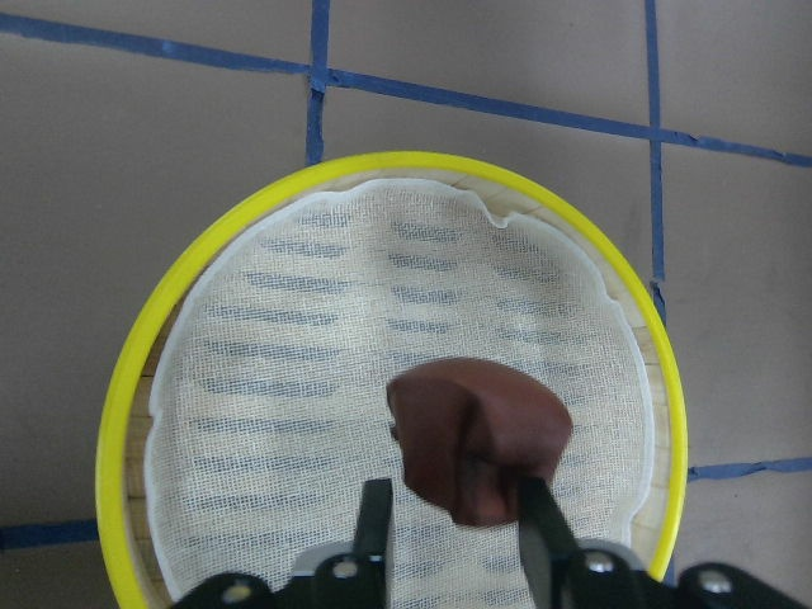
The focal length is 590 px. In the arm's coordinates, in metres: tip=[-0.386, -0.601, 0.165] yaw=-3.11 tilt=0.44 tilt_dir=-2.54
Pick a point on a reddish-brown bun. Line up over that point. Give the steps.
Reddish-brown bun: at (480, 425)
Going straight down, the gripper lands at: (455, 517)
Offset right in the picture ≈ 0.023 m
Offset up in the picture ≈ 0.021 m
Picture right, in the arm's axes = (cos(yaw), sin(yaw)) = (cos(-3.11), sin(-3.11)) = (-1.000, -0.032)
Picture up, in the arm's axes = (-sin(yaw), cos(yaw)) = (0.032, -1.000)
Move = offset right × picture right + offset up × picture up = 0.023 × (-1.000, -0.032) + 0.021 × (0.032, -1.000) = (-0.022, -0.022) m
Target = tip + move = (-0.386, -0.601) + (-0.022, -0.022) = (-0.408, -0.623) m
Length of the move = √((-0.022)² + (-0.022)²) = 0.031 m
Already lined up (within 0.02 m)? 0.031 ≥ 0.02, so no
